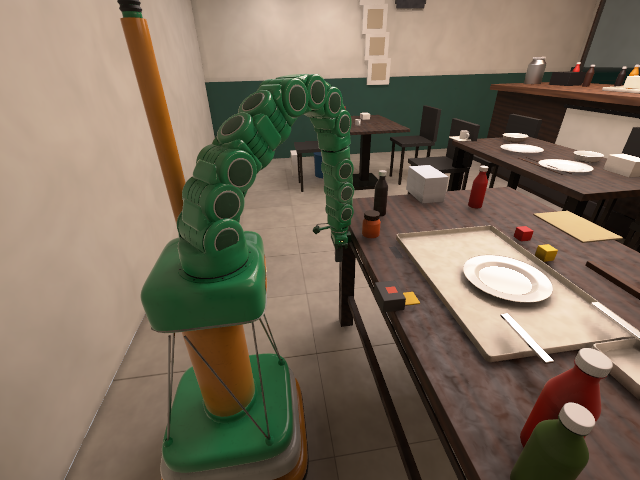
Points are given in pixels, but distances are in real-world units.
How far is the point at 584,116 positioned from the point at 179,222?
3589 mm

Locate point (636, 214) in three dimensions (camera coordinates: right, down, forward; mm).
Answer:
(2517, -203, 2501)

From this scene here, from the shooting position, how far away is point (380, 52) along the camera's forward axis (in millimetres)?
4501

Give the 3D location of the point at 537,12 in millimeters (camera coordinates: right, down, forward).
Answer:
(3195, -3341, 4619)

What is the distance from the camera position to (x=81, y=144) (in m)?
1.451

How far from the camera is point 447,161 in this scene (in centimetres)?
292.3

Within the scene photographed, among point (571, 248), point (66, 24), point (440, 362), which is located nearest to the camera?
point (440, 362)

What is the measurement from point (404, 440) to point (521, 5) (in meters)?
5.967

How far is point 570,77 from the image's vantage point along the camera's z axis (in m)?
3.346

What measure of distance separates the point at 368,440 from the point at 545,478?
977 mm

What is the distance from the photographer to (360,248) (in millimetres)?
1120

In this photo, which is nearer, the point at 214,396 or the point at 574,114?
the point at 214,396

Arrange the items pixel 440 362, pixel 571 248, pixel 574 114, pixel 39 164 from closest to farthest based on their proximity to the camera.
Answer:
1. pixel 440 362
2. pixel 571 248
3. pixel 39 164
4. pixel 574 114

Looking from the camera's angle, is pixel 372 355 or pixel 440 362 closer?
pixel 440 362

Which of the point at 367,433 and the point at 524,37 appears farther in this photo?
the point at 524,37

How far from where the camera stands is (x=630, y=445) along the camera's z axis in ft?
1.739

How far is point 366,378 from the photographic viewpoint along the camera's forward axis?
150.8 cm

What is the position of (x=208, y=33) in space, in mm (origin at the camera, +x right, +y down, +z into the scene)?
(-1477, -2736, 4166)

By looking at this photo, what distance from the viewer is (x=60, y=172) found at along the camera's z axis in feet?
4.243

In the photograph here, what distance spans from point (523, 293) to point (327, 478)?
37.10 inches

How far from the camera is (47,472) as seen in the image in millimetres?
1090

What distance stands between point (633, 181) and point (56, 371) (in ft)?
9.436

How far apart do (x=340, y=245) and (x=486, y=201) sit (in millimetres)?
762
